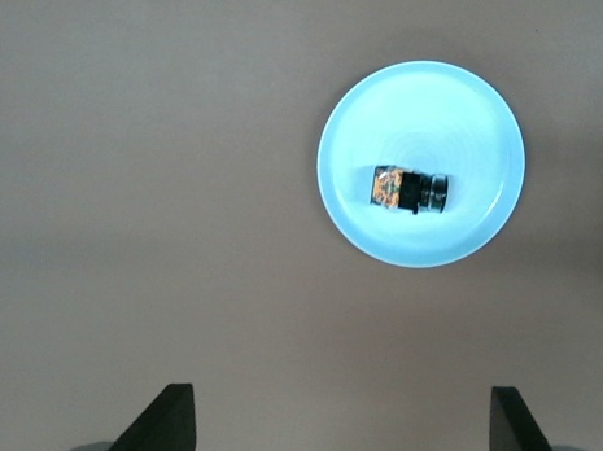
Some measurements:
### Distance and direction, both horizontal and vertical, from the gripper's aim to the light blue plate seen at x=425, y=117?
Adjust 5.7cm to the right and 13.2cm up.

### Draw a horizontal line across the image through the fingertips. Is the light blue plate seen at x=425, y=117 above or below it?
In the image, the light blue plate seen at x=425, y=117 is above the fingertips.

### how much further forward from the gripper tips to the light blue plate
Approx. 30.2cm.

